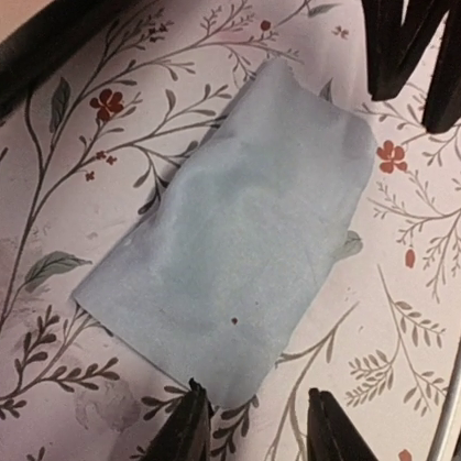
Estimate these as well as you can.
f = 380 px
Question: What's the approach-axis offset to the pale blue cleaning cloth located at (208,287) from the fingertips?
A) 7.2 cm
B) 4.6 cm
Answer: B) 4.6 cm

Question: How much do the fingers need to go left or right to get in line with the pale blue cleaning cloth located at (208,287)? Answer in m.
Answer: 0.018 m left

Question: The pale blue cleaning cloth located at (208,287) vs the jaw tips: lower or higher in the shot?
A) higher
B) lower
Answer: A) higher

